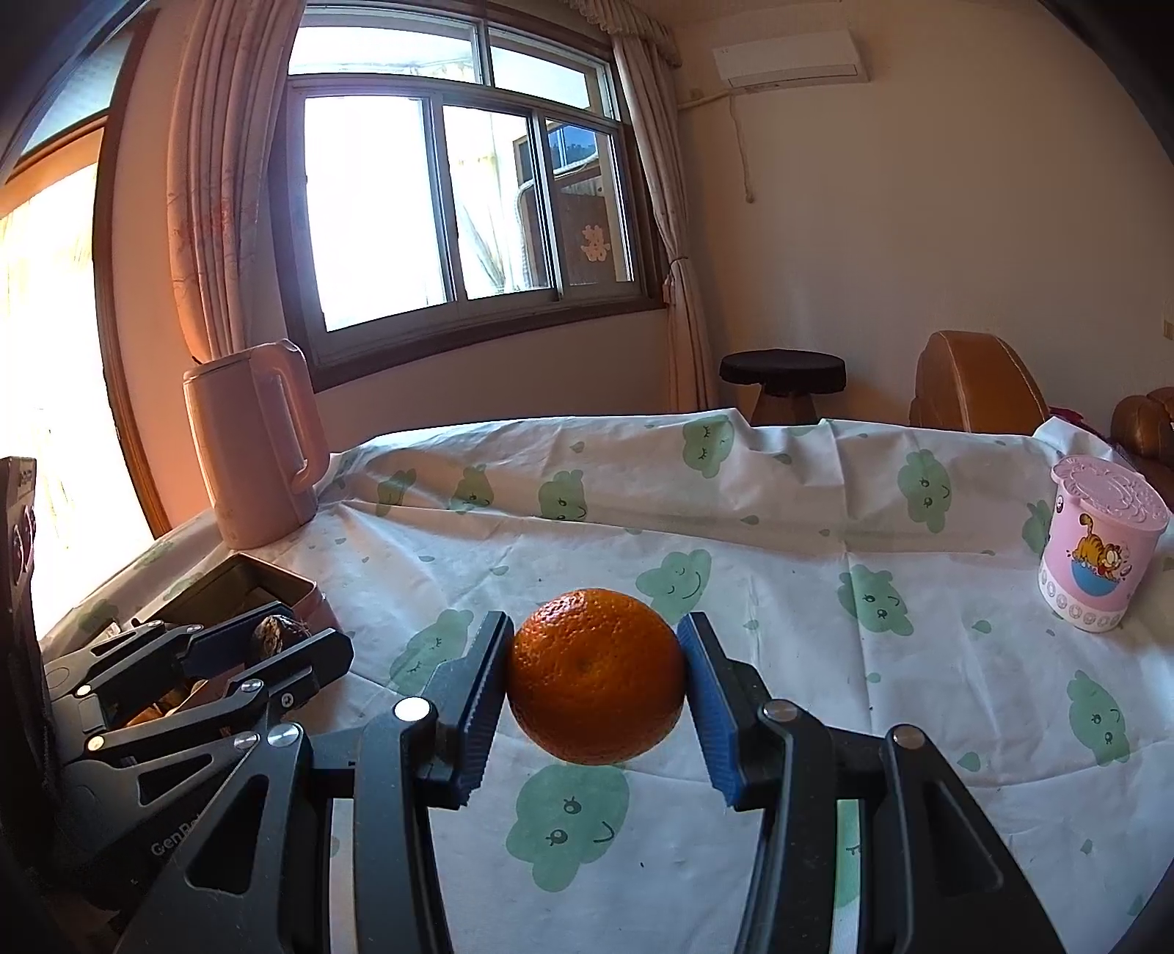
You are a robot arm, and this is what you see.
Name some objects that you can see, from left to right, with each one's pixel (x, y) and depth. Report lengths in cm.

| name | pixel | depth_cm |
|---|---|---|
| pink electric kettle | [258, 434] | 38.2 |
| black round stool | [788, 379] | 174.3 |

